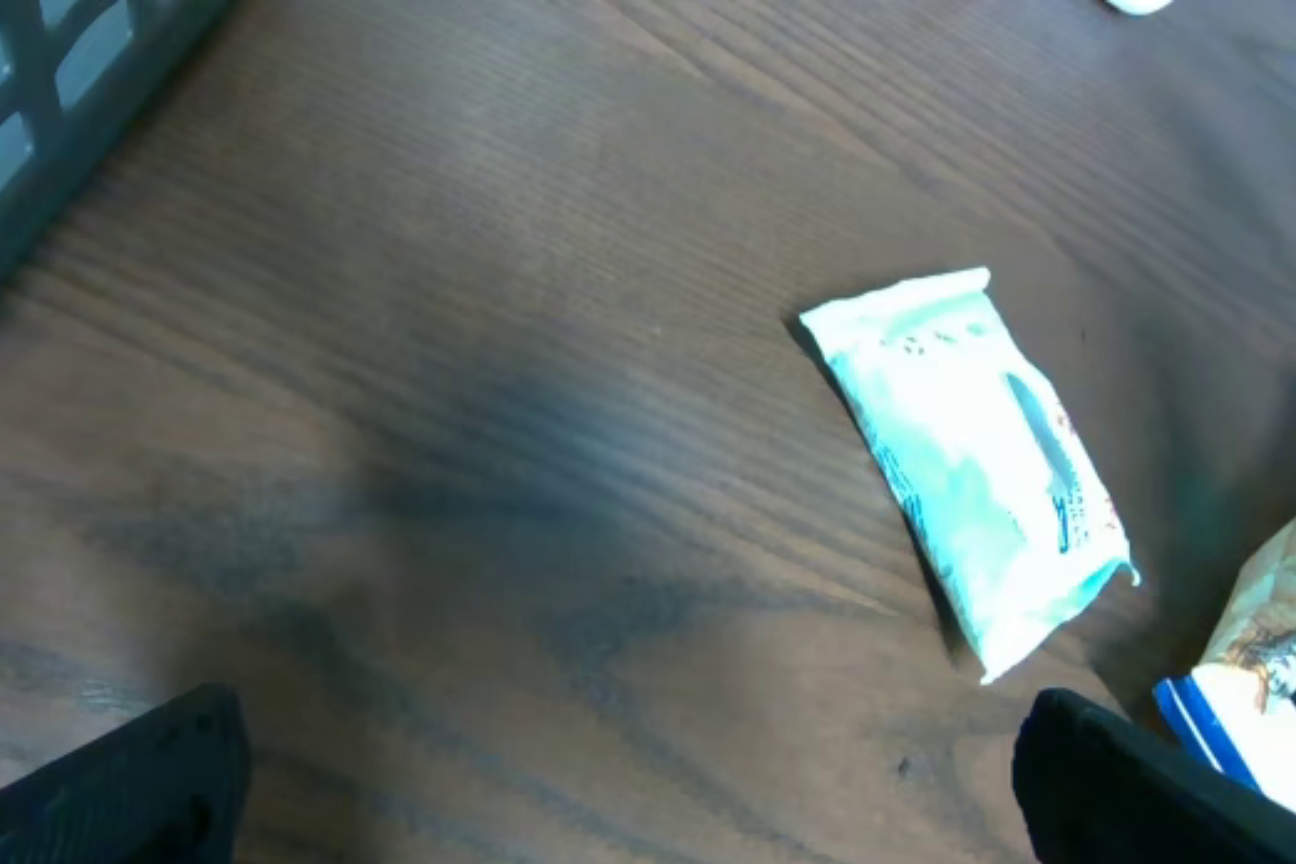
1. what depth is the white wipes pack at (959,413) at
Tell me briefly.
248 millimetres.
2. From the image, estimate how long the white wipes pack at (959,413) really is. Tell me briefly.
It measures roughly 119 millimetres.
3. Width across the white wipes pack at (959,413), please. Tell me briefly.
About 59 millimetres, judging by the image.
